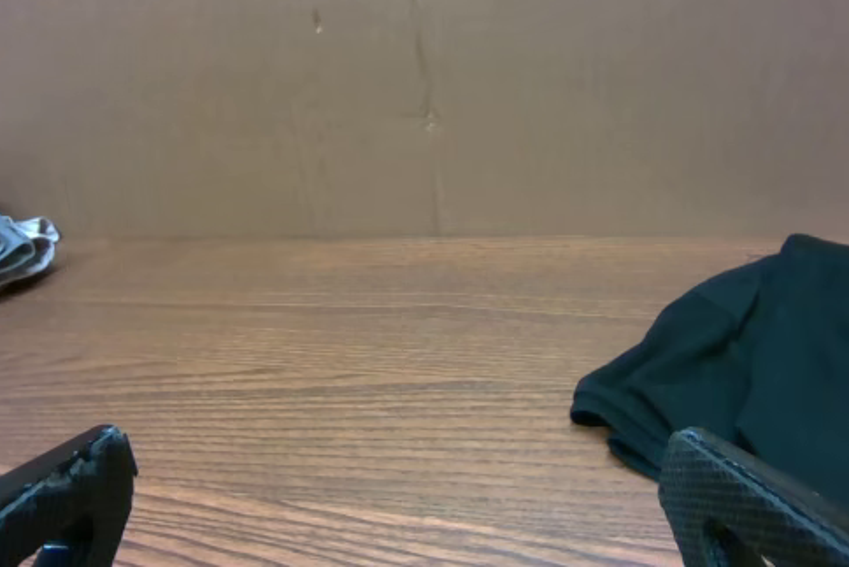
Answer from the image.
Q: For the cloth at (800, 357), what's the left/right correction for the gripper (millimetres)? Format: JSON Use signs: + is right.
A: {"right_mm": 271}
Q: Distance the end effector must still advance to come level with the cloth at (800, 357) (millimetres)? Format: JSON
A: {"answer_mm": 247}
